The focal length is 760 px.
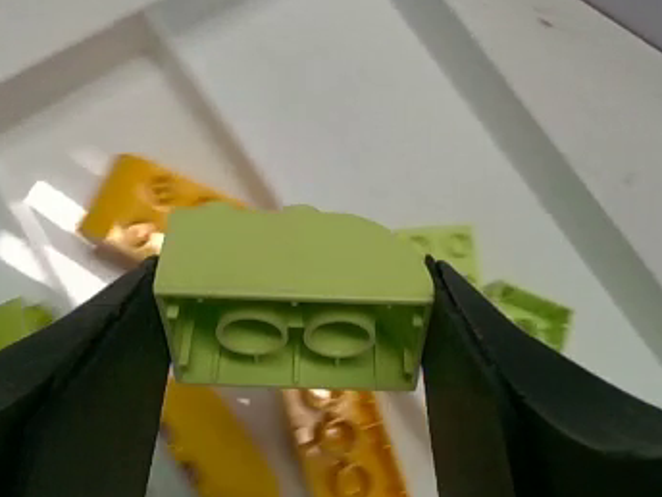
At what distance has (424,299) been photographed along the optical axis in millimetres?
126

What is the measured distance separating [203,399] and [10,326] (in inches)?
2.61

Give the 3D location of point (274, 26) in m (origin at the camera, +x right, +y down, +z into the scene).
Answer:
(-0.024, -0.094, 0.314)

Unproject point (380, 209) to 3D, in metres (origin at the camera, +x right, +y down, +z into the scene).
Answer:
(0.020, -0.016, 0.306)

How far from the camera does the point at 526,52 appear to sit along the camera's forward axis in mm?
335

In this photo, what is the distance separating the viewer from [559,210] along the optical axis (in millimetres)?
314

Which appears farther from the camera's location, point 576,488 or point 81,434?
point 81,434

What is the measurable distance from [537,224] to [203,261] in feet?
0.713

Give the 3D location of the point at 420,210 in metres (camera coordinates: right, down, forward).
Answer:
(0.037, -0.016, 0.309)

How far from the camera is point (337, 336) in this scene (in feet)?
0.433

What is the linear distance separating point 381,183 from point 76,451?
227 millimetres

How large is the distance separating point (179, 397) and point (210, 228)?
12.9 cm

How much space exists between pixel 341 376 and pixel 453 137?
200 mm

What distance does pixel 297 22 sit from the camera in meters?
0.316

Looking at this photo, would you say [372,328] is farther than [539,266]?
No

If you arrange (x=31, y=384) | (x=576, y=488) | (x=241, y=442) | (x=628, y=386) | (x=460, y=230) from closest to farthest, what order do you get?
(x=576, y=488) → (x=31, y=384) → (x=241, y=442) → (x=460, y=230) → (x=628, y=386)

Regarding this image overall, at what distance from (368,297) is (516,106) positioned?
0.649ft

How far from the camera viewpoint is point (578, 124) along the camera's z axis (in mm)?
332

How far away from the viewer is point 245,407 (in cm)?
28.1

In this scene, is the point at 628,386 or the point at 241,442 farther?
the point at 628,386

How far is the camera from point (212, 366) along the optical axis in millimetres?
134

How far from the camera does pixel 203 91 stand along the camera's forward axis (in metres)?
0.301

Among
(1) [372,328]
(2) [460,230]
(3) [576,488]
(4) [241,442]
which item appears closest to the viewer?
(3) [576,488]
